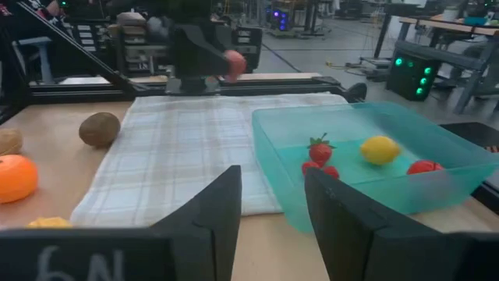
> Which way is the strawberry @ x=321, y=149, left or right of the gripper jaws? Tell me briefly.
It's right for the strawberry @ x=321, y=149.
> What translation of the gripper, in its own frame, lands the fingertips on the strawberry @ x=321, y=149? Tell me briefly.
You'd move 0.096 m right, 0.089 m down and 0.245 m forward.
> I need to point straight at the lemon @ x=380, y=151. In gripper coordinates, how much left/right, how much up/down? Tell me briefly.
Move 0.180 m right and 0.089 m down.
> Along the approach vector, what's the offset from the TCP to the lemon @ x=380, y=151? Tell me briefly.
Around 0.240 m to go.
